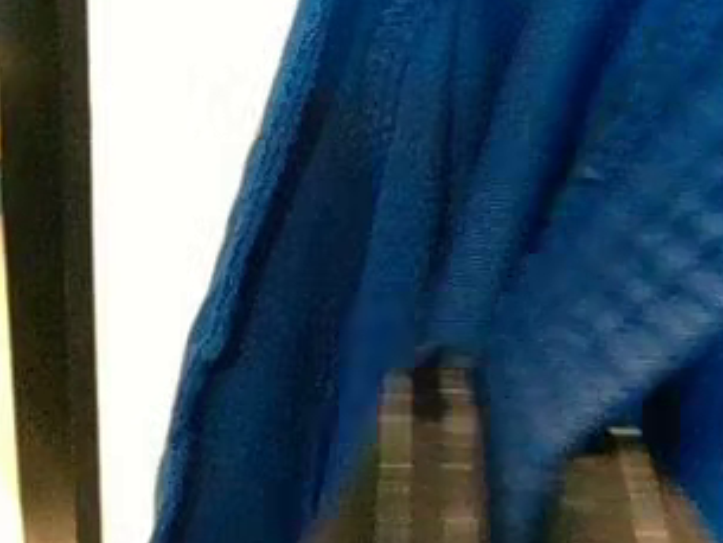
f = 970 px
Prompt: Tell me which of point [719, 141] and point [304, 423] sits nearer to the lens.
Response: Point [719, 141]

Prompt: Am I right that point [645, 513] is closer to the camera than point [86, 15], or not?
Response: Yes

Prompt: If I drew a straight line from point [645, 513] to point [717, 164], how long would it be in cm? A rough figure will do.
Response: 3 cm

Prompt: Which is farther from the spot the photo was taken from, point [356, 494] or point [53, 290]?
Response: Point [53, 290]

Prompt: From this vantage point, how far off is point [717, 164] in cm? A rough figure will do.
Response: 7 cm

